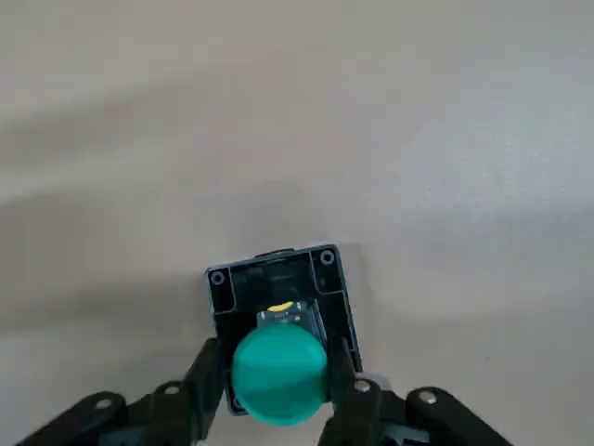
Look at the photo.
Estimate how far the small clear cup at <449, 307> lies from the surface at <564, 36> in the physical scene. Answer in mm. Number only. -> Not in this picture
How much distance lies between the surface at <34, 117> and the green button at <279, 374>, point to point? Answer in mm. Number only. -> 235
